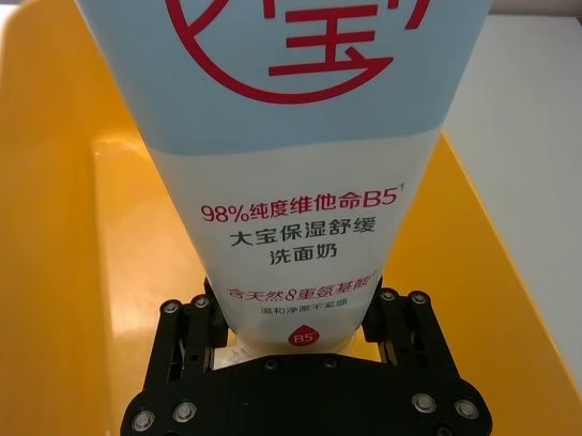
Input: What is the distance between the camera and the spot at (454, 43) in inches?
Output: Estimated at 2.7 inches.
Input: How far into the scene is the spot at (478, 330), counting from the camera in inches?
Output: Roughly 8.0 inches from the viewpoint.
Input: Is the spot at (567, 400) at less than 9 inches from the camera?
Output: Yes.
